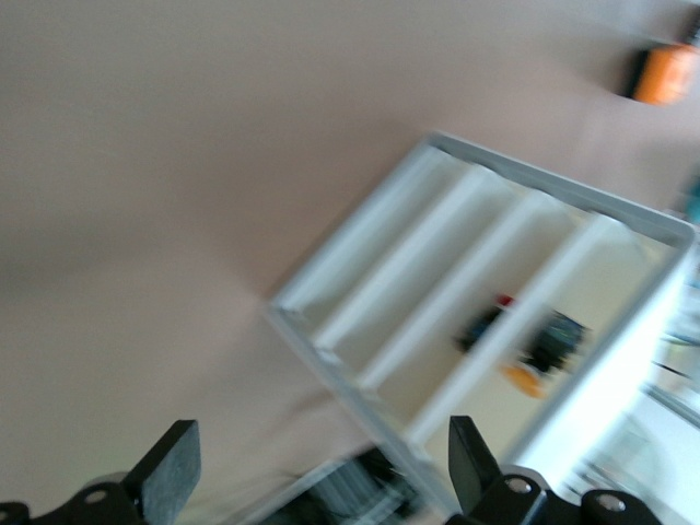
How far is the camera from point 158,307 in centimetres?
40.1

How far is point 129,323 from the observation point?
15.37 inches

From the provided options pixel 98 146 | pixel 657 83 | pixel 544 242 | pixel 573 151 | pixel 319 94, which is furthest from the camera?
pixel 573 151

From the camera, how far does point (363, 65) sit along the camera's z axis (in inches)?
15.83

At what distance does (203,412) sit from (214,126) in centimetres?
33.9

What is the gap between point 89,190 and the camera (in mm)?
316

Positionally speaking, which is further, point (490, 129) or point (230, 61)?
point (490, 129)

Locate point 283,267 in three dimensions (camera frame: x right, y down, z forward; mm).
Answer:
(-77, 0, 470)

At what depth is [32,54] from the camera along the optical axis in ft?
0.851

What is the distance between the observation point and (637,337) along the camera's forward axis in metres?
0.331

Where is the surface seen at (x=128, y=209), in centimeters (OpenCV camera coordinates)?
(-18.1, -4.7, 34.0)

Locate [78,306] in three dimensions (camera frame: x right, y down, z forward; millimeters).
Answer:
(-232, 33, 354)

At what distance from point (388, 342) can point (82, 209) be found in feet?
0.952

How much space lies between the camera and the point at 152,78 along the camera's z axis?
30.3cm

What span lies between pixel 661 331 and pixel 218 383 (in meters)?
0.467

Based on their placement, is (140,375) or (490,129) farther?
(490,129)

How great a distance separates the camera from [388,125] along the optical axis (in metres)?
0.457

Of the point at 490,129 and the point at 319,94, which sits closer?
the point at 319,94

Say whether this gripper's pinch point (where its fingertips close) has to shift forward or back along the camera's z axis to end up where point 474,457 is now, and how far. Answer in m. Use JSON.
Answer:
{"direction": "back", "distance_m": 0.044}

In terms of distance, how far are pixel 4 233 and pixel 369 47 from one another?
1.094ft

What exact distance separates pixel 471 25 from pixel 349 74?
0.540ft

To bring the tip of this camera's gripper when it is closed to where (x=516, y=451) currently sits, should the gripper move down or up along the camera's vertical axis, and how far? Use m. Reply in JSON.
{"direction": "down", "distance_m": 0.068}

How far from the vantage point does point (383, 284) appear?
0.432 meters

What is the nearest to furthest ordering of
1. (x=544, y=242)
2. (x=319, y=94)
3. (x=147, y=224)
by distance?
(x=147, y=224)
(x=319, y=94)
(x=544, y=242)

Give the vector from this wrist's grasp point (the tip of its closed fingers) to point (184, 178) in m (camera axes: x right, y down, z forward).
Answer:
(-0.132, -0.136, 0.190)

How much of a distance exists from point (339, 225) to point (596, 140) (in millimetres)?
562

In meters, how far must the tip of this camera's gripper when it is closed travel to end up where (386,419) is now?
0.208
